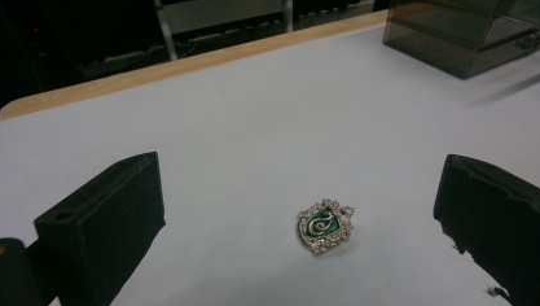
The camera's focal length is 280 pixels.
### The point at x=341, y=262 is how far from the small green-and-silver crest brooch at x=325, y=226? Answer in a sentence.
The actual distance between the small green-and-silver crest brooch at x=325, y=226 and the point at x=341, y=262 is close to 24 mm.

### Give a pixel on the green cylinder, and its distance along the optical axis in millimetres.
This image doesn't seem to have a green cylinder in it.

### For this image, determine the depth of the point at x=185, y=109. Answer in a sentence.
The estimated depth of the point at x=185, y=109 from the camera is 318 mm.

